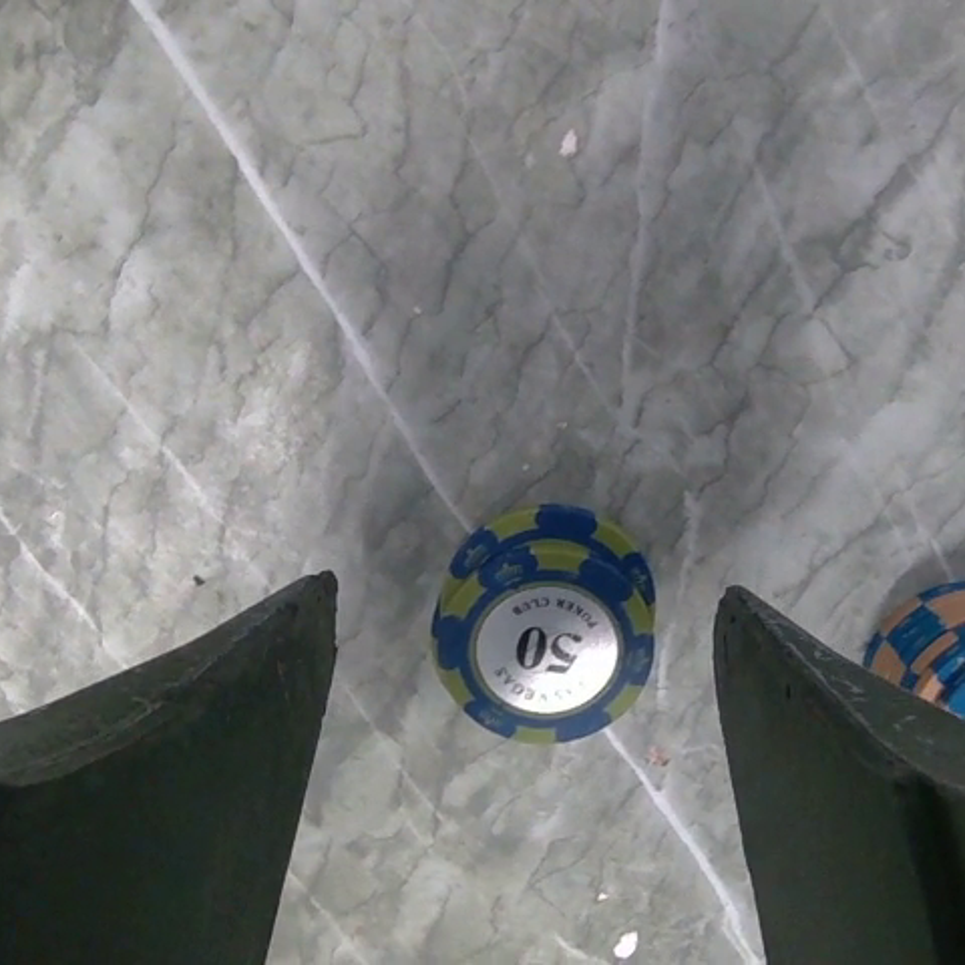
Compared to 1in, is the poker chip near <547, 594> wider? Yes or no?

yes

